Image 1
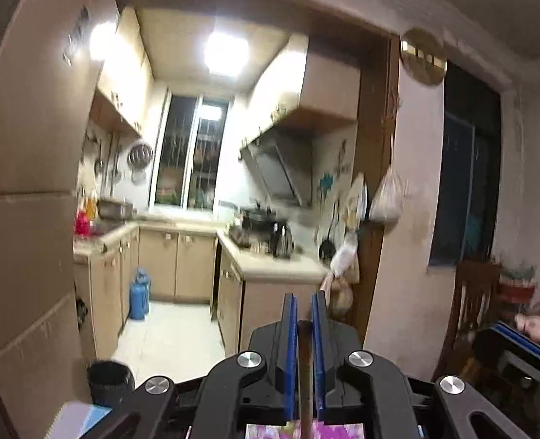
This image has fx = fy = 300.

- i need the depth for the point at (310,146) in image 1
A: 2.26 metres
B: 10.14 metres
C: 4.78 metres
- A: 2.26 metres
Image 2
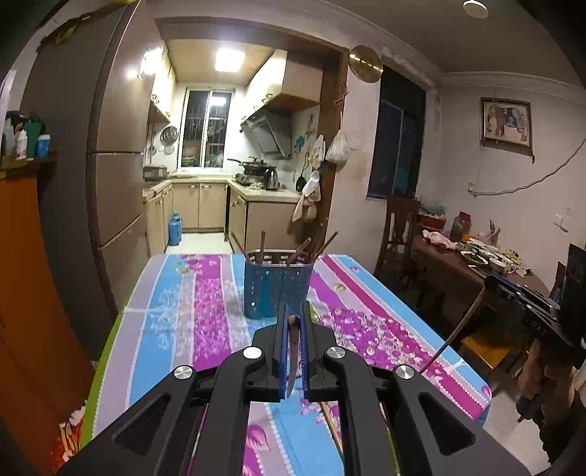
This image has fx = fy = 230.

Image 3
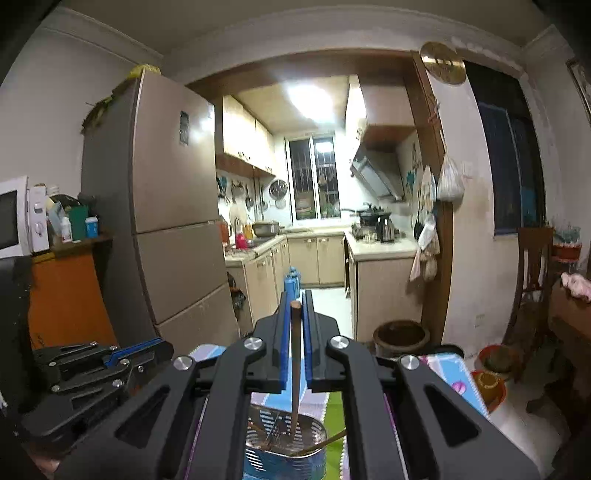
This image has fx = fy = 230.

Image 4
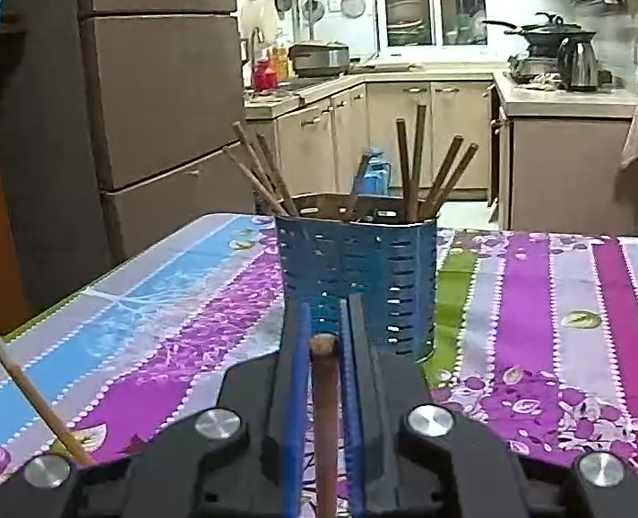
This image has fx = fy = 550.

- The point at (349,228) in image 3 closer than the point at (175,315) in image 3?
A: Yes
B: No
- B: No
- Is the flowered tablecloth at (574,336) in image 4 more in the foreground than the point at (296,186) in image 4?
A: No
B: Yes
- B: Yes
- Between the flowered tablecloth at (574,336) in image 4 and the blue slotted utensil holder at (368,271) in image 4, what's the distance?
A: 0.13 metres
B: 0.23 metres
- B: 0.23 metres
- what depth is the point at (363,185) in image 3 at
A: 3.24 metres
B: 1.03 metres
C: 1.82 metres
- A: 3.24 metres
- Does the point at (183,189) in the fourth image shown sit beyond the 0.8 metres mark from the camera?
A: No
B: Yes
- B: Yes
